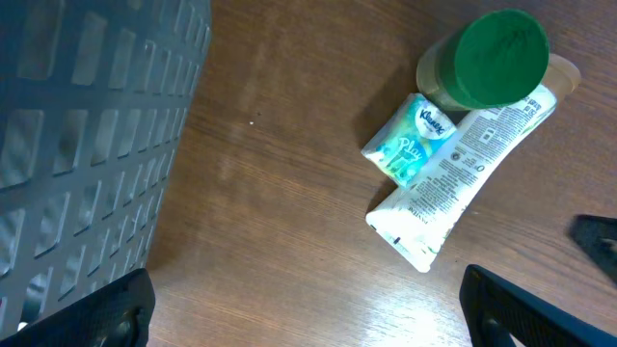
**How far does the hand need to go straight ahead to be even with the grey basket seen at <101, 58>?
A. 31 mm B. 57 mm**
B.

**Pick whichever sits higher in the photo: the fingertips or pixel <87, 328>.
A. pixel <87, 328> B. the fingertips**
B.

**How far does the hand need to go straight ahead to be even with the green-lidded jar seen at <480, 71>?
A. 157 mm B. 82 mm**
A.

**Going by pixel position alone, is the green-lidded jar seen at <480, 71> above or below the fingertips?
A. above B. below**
A.

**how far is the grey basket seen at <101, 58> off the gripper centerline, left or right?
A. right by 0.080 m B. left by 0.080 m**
B.

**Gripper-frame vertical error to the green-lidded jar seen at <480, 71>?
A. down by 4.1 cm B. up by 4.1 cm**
B.

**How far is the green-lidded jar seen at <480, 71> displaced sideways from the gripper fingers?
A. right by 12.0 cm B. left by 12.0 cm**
A.

